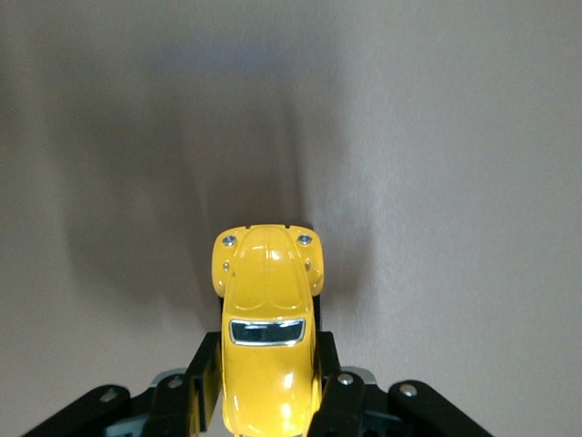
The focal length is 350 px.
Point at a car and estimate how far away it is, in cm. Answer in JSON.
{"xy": [267, 328], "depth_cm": 12.6}
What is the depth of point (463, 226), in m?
0.163
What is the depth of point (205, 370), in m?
0.126
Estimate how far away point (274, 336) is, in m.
0.125
